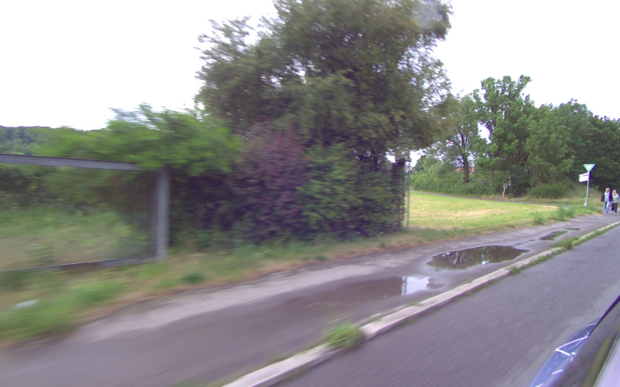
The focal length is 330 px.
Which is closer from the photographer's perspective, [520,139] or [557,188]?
[557,188]

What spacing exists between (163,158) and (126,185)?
39.1 inches

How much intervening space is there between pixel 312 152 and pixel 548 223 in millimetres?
12257

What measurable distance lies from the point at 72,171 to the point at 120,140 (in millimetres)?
1246

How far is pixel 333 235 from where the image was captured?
8.23m

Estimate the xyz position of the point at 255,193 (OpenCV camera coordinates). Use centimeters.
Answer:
(-112, -1, 666)

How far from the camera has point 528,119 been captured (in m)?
40.7

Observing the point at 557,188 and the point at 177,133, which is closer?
the point at 177,133

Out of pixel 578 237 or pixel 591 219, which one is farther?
pixel 591 219

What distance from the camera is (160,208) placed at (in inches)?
225

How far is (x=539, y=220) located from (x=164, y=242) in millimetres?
14963

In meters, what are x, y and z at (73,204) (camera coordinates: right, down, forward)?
(-3.61, 0.15, 4.92)

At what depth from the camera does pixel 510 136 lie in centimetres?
4179

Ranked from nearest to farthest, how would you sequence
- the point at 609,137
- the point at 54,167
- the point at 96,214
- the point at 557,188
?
the point at 96,214
the point at 54,167
the point at 557,188
the point at 609,137

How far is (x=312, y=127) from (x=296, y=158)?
1.43m

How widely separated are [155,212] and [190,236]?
0.77m

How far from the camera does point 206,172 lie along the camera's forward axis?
622 cm

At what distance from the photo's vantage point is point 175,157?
18.2 ft

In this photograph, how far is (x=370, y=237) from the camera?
8.45 meters

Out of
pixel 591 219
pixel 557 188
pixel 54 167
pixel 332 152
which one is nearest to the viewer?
pixel 54 167

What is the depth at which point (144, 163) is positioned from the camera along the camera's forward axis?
5422 millimetres

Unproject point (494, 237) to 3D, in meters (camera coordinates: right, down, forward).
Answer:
(5.57, 1.27, 10.03)

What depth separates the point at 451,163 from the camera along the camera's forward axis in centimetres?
5037
